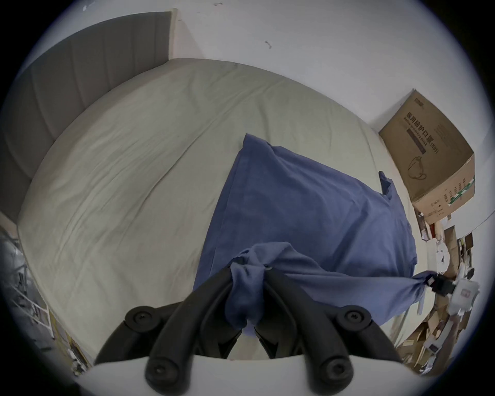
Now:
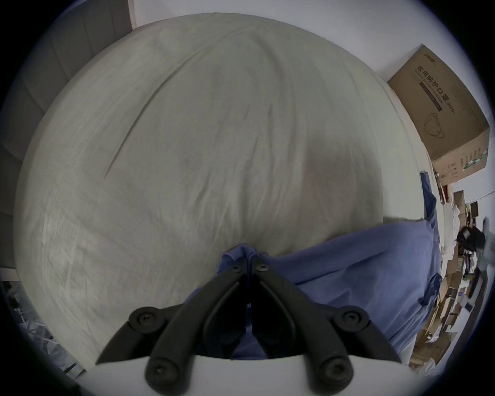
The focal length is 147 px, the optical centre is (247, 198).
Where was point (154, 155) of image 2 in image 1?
[188, 181]
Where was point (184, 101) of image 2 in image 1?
[206, 155]
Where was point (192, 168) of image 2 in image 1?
[206, 192]
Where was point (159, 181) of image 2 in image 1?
[189, 194]
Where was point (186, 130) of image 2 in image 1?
[205, 172]
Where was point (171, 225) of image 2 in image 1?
[191, 215]
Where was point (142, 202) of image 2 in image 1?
[178, 202]
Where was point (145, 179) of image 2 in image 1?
[181, 191]
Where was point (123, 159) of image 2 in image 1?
[169, 178]
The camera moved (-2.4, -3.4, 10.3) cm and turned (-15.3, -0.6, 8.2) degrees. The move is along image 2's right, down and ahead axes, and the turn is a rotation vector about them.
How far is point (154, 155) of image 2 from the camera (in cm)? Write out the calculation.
Same point in image 1: (188, 181)
Lens distortion: too large to triangulate
Depth by eye ~ 9.2 cm
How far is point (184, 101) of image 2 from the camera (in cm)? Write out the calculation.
Same point in image 1: (206, 155)
Lens distortion: too large to triangulate
Depth by eye ~ 10.7 cm
